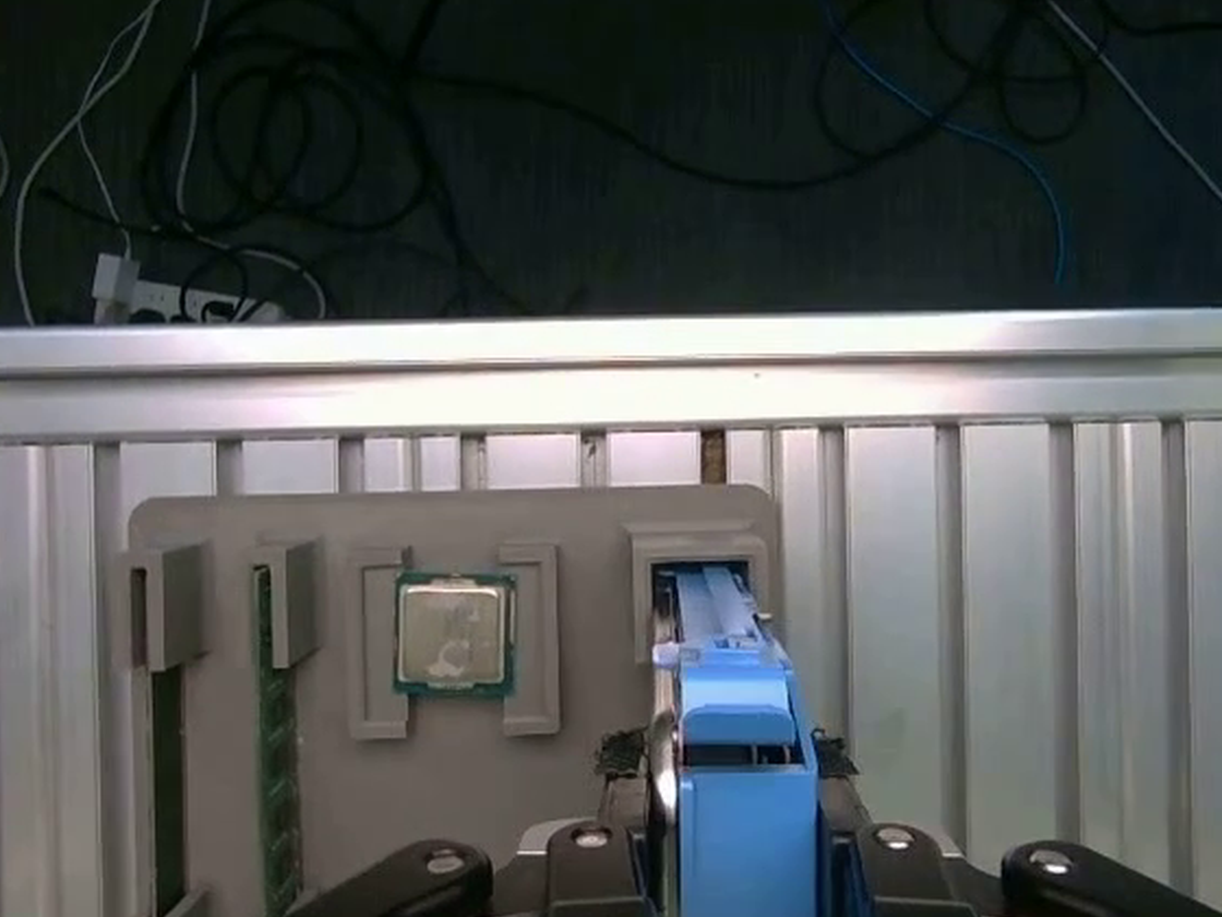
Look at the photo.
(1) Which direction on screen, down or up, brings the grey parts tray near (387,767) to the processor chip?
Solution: up
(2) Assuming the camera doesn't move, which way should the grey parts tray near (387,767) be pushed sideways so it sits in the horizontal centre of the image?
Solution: right
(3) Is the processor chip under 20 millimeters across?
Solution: no
